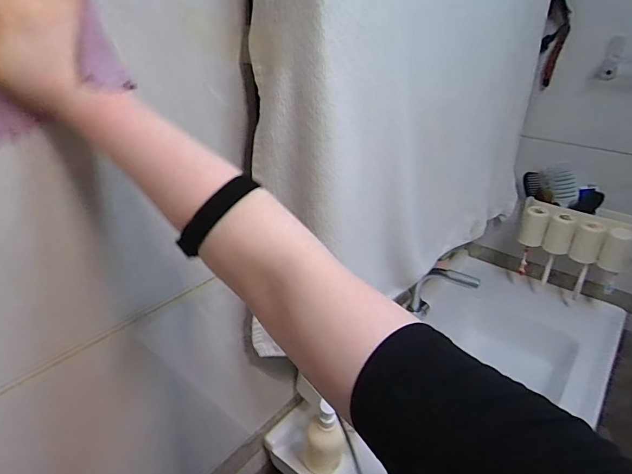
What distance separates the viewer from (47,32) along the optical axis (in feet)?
1.13

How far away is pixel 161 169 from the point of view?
0.35 metres

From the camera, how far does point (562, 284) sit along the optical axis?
1.29 meters

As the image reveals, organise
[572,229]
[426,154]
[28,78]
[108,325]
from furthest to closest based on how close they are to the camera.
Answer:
[572,229] → [426,154] → [108,325] → [28,78]

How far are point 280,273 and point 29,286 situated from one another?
29.0 cm

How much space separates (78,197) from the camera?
43.5cm

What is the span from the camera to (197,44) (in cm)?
48.9

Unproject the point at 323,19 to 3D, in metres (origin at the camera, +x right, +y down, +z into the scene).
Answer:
(0.008, -0.241, 0.469)

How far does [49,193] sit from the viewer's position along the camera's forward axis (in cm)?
41.5

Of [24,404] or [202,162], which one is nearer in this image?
[202,162]

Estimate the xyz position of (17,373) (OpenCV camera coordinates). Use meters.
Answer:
(-0.327, 0.149, 0.462)

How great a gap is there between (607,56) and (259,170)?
971 mm

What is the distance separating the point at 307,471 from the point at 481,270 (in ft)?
3.00

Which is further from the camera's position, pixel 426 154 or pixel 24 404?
pixel 426 154

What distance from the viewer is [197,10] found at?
47.5cm

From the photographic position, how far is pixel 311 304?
12.32 inches

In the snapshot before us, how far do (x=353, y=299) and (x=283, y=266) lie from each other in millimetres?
59

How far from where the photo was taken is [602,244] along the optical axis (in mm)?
1113

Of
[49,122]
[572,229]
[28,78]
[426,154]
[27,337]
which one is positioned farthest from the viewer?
[572,229]

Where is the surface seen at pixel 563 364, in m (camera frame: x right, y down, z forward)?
(0.675, 0.347, 1.161)

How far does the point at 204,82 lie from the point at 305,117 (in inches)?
5.06

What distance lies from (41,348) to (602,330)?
1424 millimetres
